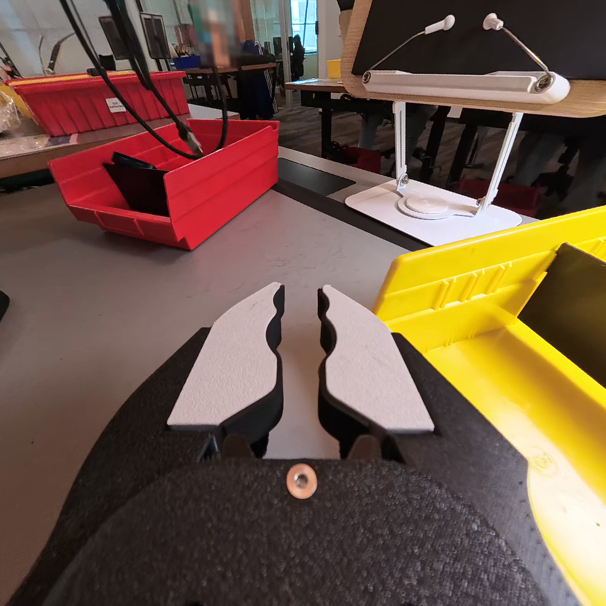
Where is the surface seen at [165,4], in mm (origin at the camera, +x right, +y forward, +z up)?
(-2413, 4473, 5245)

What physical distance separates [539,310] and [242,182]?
405mm

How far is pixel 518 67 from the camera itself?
0.229 meters

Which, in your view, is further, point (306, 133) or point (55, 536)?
point (306, 133)

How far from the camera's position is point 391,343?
90 mm

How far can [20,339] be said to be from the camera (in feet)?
0.844

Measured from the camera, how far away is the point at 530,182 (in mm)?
1556

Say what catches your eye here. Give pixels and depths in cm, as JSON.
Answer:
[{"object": "black divider", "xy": [141, 187], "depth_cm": 39.7}, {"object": "white stand", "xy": [432, 210], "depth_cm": 38.1}, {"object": "grey table", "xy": [131, 295], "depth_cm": 29.8}, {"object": "yellow bin", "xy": [459, 285], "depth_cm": 17.6}, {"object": "long red crate", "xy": [98, 101], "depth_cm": 68.9}, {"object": "red bin", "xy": [223, 196], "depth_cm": 38.0}]

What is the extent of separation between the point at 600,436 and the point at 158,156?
66.4 cm

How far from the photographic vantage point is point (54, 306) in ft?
0.951

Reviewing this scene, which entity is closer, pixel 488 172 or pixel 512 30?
pixel 512 30

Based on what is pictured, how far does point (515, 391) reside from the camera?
0.191m

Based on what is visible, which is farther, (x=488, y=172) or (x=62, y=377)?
(x=488, y=172)

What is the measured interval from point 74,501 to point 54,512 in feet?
0.578

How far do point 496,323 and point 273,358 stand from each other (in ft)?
0.753

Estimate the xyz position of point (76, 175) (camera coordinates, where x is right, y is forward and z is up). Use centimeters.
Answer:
(-33.1, 37.3, 18.6)

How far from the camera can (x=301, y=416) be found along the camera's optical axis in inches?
7.43

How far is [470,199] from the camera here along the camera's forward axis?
1.344 ft
